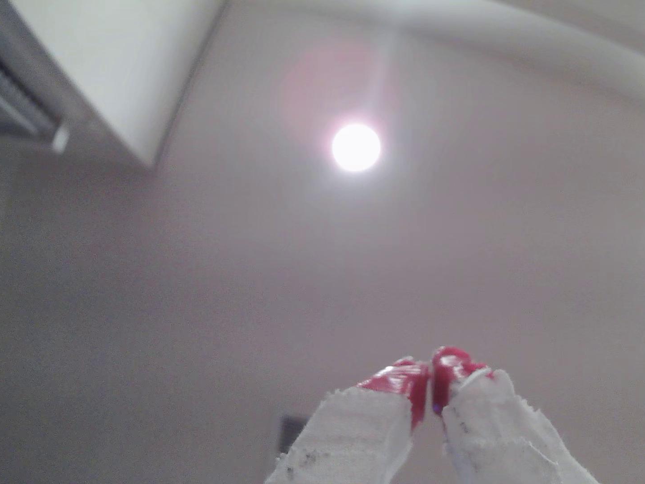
Could you tell me how far apart the point at 582,186 and the point at 70,379 really are?
Answer:
102.9 centimetres
How much distance separates the camera from the point at 533,257?
Answer:
91.1 centimetres
What depth does the camera see the point at 433,291 at?
Answer:
90.4 centimetres
Find the depth of the point at 165,205.
Answer:
95.1 centimetres
What's the depth to the point at 257,315?
Answer:
90.5 centimetres
Estimate the camera's range to the point at 70,379.
Answer:
89.5 centimetres
